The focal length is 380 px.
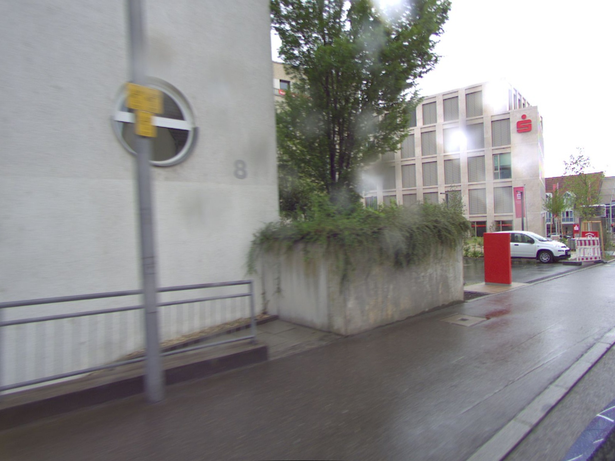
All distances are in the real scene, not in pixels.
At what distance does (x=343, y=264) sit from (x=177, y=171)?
278 cm

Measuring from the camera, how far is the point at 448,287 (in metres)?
7.24

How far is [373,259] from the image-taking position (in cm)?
553

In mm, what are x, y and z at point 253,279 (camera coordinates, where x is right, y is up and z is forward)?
(-928, -812, 6596)

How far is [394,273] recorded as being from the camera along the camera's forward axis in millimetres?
6033

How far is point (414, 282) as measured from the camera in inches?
254

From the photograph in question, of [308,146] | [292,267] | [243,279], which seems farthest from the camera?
[308,146]

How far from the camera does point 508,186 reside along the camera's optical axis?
4401 cm

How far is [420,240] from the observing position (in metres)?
6.31

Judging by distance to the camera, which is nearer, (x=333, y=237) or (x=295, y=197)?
(x=333, y=237)

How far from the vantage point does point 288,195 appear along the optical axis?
394 inches

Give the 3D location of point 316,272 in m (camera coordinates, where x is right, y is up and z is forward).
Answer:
(0.13, -0.59, 5.65)

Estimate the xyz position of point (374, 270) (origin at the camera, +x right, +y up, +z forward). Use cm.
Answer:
(99, -57, 569)

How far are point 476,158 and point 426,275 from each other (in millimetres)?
43945

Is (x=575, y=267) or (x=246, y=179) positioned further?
(x=575, y=267)

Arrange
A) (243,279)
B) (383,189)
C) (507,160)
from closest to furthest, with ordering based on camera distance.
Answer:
(243,279) < (507,160) < (383,189)

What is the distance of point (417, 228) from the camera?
6468mm

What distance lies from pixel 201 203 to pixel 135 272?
1381 millimetres

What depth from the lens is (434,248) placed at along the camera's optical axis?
6.87 metres

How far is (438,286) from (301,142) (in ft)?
12.1

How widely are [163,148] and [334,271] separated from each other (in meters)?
3.87

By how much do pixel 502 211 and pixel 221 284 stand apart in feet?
149

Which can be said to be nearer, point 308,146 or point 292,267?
point 292,267
